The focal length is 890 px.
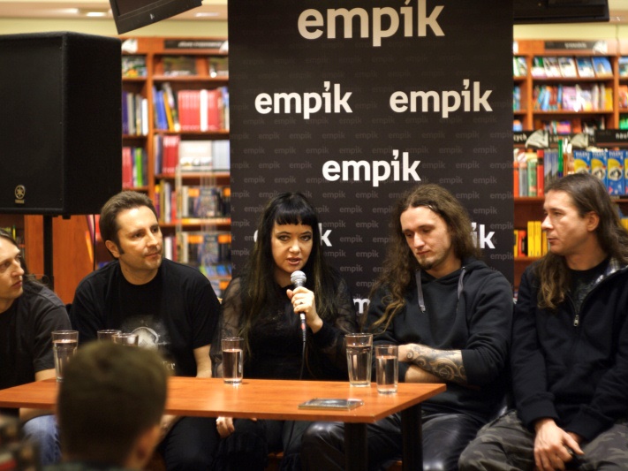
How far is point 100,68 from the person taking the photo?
12.4ft

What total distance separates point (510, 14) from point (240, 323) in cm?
164

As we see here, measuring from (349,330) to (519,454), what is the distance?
0.74m

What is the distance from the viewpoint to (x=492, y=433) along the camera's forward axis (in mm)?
2879

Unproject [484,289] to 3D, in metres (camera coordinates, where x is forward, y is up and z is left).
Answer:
(3.16, -0.19, -0.60)

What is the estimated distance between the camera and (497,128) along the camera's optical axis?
11.8 feet

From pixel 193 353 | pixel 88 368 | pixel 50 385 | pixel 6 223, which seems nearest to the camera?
pixel 88 368

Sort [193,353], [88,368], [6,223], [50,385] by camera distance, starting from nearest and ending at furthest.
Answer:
[88,368] → [50,385] → [193,353] → [6,223]

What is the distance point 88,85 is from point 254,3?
77 cm

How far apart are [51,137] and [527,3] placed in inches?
91.3

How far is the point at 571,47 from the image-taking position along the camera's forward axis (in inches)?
319

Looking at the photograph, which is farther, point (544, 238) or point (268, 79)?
point (544, 238)

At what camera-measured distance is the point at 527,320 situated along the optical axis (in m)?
3.09

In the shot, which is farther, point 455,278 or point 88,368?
point 455,278

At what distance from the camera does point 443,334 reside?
3164mm

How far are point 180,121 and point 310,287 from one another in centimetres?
476

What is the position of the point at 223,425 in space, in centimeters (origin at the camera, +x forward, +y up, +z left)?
(292, -62, 30)

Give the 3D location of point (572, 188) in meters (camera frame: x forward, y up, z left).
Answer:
(3.03, 0.16, -0.88)

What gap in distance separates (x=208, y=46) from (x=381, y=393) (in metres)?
5.92

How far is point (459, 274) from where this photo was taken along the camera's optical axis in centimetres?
325

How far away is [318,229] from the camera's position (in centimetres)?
339

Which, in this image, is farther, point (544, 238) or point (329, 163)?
point (544, 238)

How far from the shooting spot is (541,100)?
26.7ft
